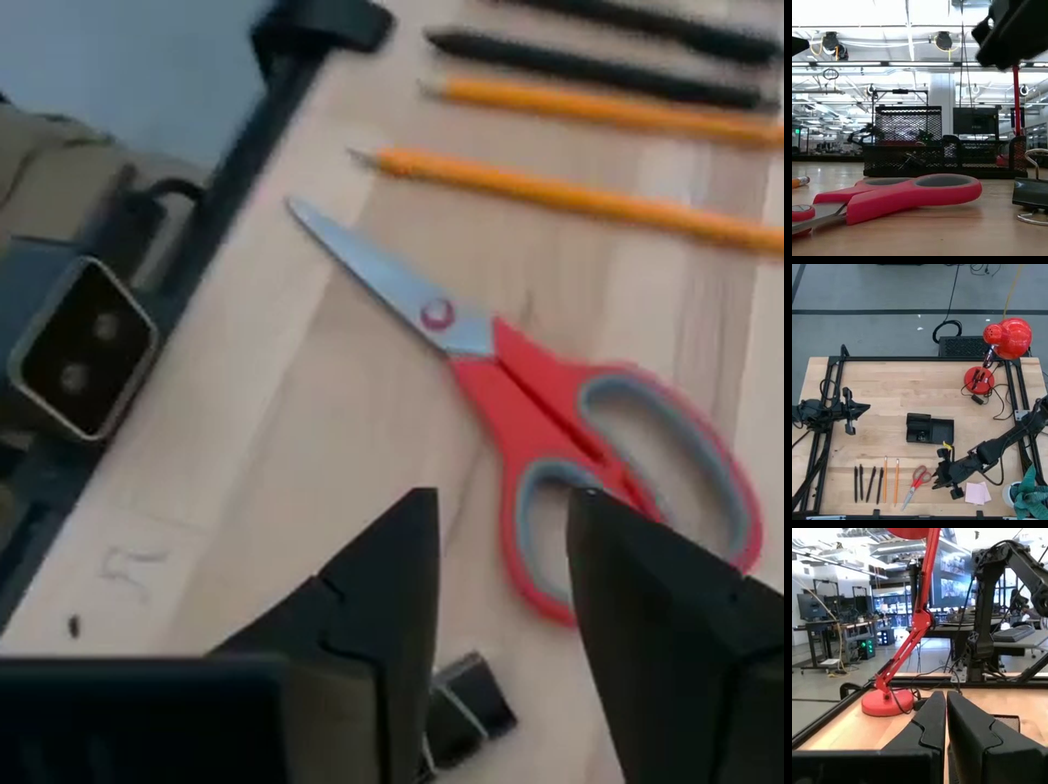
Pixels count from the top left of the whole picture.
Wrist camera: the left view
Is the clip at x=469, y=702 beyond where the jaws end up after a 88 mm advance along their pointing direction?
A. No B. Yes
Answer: A.
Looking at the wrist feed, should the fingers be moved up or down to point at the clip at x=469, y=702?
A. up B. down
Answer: B.
